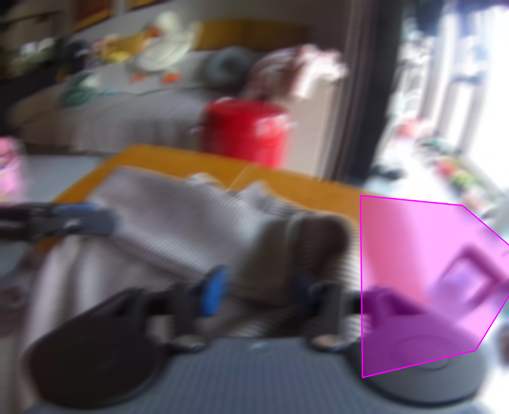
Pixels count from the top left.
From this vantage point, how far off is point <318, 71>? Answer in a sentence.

Point <318, 71> has a depth from the camera of 0.719 m.

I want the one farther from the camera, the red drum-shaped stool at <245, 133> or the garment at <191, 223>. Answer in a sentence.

Comparing how far the red drum-shaped stool at <245, 133> and the garment at <191, 223> are from the camera, the farther is the red drum-shaped stool.

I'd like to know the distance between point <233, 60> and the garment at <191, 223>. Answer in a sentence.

A straight line from point <233, 60> to the garment at <191, 223> would be 1.342 m long.

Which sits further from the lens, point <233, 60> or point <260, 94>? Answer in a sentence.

Between point <260, 94> and point <233, 60>, the one lying at greater depth is point <233, 60>.

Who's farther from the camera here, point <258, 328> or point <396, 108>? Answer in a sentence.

Of point <258, 328> and point <396, 108>, the more distant from the viewpoint is point <396, 108>.

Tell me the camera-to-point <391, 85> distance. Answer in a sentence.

Point <391, 85> is at a depth of 1.052 m.

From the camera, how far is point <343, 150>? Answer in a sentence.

The estimated depth of point <343, 150> from the camera is 1.052 m.

